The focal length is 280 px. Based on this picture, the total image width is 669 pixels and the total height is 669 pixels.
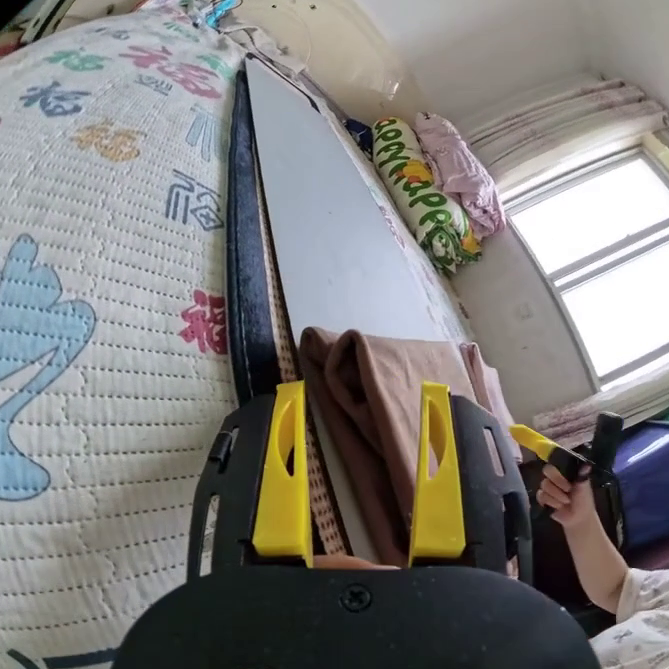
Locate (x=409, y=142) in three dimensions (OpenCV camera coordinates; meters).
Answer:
(0.453, -1.285, 1.605)

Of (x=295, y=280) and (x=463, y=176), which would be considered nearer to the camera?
(x=295, y=280)

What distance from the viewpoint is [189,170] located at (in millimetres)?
256

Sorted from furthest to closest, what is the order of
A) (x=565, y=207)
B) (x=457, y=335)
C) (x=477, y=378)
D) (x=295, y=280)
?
(x=565, y=207)
(x=457, y=335)
(x=477, y=378)
(x=295, y=280)

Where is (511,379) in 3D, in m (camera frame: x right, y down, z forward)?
(1.101, 0.253, 1.520)

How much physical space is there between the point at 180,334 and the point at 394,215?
49.55 inches

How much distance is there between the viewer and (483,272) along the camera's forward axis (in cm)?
177.5

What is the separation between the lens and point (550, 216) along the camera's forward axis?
1.76 metres

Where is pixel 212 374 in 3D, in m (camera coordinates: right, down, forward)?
(-0.085, 0.026, 0.186)

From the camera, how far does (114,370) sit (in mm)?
134

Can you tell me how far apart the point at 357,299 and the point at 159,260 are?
0.852 feet

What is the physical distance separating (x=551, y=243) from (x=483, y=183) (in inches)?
34.97

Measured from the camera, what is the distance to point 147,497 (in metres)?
0.11

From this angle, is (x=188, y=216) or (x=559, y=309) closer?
(x=188, y=216)

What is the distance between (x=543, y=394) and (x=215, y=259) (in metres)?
1.80

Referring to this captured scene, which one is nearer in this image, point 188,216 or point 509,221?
point 188,216

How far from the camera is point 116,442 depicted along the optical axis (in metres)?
0.12

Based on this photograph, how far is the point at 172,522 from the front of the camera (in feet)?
0.38

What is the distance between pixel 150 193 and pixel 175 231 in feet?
0.15

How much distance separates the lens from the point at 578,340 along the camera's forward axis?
4.292ft

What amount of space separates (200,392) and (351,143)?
1772 millimetres

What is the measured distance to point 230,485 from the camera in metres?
0.07

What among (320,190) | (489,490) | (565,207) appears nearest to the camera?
(489,490)
